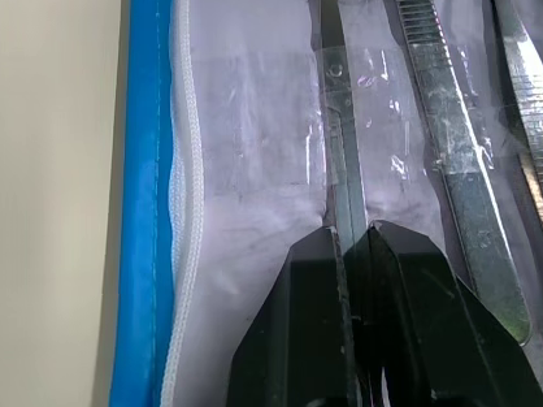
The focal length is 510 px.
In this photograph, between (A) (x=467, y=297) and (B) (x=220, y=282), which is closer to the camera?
(A) (x=467, y=297)

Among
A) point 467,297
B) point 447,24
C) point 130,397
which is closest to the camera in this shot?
point 467,297

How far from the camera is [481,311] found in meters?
0.07

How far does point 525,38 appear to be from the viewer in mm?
119

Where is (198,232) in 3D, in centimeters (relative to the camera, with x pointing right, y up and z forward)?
(-1.5, -0.6, 10.8)

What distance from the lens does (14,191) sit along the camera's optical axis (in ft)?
0.39

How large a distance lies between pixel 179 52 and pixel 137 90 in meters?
0.01

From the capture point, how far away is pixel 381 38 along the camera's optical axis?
12.1 centimetres

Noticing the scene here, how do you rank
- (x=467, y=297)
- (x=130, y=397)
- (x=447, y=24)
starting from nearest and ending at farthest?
(x=467, y=297)
(x=130, y=397)
(x=447, y=24)

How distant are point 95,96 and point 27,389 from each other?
6.4 centimetres

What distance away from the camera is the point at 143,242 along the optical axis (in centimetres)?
10.8

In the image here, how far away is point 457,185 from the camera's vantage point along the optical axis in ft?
0.36

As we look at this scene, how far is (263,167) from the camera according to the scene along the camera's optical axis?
112mm

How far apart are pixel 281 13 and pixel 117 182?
56mm

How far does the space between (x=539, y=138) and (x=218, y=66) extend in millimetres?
75

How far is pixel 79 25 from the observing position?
129 millimetres

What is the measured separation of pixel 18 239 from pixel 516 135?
112 millimetres

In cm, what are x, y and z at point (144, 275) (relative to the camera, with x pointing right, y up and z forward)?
(-2.5, -1.4, 10.5)

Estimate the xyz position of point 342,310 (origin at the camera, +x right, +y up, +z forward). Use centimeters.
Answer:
(0.9, -1.4, 6.8)

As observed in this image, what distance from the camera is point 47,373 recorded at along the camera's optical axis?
4.16 inches

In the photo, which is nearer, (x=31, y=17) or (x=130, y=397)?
(x=130, y=397)

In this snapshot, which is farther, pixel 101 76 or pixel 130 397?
pixel 101 76

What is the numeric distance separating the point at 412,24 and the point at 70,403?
112mm
